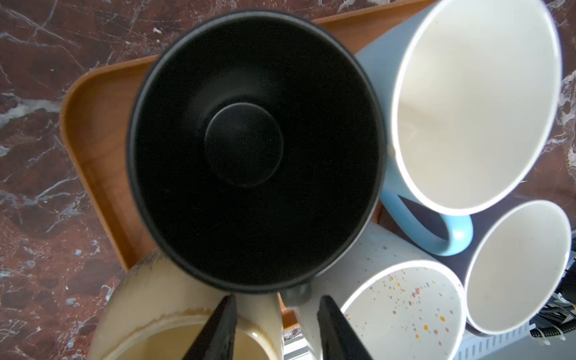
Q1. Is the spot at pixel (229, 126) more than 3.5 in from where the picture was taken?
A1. Yes.

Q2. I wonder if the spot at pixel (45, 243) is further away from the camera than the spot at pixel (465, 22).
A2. Yes.

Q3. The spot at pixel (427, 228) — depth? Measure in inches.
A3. 5.5 in.

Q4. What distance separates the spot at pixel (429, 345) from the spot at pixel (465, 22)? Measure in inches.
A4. 6.5 in.

